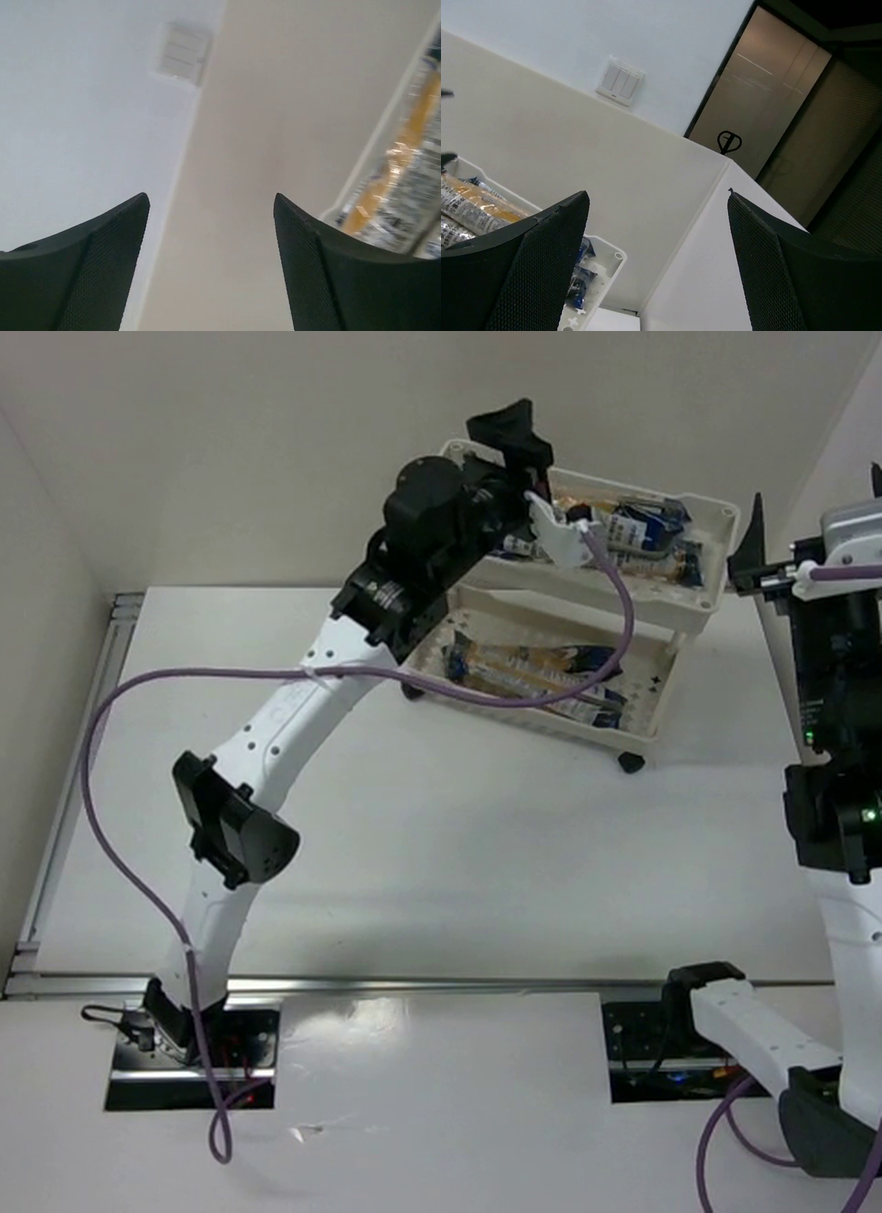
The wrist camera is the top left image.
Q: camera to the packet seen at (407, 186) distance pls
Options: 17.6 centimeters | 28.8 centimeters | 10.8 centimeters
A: 17.6 centimeters
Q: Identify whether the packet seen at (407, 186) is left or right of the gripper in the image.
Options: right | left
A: right
